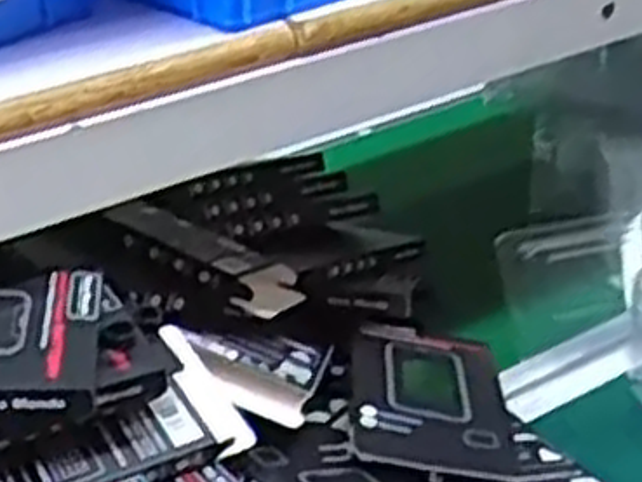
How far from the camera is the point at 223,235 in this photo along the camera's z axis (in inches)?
26.72

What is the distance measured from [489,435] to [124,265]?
0.631ft

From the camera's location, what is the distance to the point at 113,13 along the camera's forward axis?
529 mm

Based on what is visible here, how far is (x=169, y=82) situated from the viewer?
0.492m

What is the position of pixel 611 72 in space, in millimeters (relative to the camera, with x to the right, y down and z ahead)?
(199, -116, 872)

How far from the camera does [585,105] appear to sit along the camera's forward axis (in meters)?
0.841

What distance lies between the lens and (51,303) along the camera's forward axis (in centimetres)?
47.5

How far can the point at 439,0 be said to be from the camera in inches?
22.13

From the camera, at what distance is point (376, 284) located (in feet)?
2.321

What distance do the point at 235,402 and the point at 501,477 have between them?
0.398 feet

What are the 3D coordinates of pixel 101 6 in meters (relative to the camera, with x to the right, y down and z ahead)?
(-0.096, -0.103, 0.535)

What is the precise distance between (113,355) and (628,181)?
442 mm

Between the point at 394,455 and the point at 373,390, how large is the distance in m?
0.054

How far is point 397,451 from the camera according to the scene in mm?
557

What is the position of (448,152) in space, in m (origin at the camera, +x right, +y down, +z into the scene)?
(0.098, -0.069, 0.971)

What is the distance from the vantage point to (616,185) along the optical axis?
2.690ft

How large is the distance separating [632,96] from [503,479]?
0.370 metres

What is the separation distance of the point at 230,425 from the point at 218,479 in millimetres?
26
